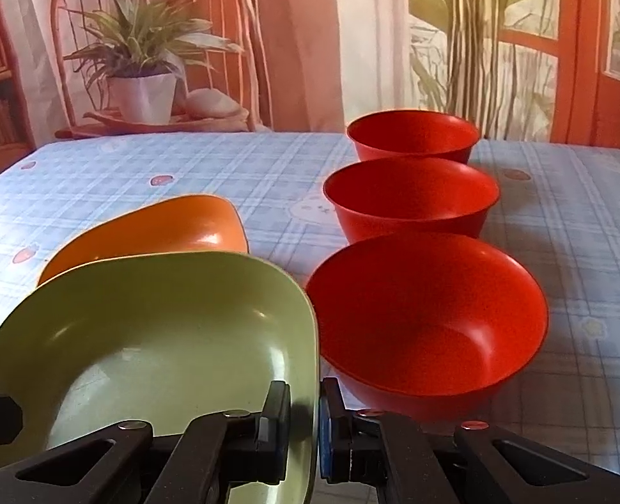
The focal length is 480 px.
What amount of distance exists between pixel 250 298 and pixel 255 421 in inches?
3.36

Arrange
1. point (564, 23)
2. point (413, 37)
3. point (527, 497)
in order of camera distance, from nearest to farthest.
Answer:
point (527, 497) → point (564, 23) → point (413, 37)

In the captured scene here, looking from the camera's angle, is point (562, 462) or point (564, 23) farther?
point (564, 23)

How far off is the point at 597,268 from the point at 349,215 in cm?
19.3

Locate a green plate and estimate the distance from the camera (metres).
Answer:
(172, 338), 0.182 metres

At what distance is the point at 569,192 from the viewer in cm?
40.4

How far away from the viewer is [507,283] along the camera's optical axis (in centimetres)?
24.5

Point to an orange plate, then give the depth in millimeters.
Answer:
(172, 226), 353 millimeters

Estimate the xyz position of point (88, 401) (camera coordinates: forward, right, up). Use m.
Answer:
(0.171, -0.089, -0.059)

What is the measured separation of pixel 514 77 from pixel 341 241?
0.370m

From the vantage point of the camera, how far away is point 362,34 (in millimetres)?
591

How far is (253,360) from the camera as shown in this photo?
0.170 metres

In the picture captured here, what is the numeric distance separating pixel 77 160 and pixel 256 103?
0.277 meters

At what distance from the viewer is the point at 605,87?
497mm

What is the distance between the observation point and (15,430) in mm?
134

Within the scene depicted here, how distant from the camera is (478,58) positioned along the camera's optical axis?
55.5 centimetres

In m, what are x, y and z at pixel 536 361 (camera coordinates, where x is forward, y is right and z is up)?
(0.250, 0.131, -0.062)

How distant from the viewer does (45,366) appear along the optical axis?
0.176 meters

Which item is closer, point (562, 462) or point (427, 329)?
point (562, 462)
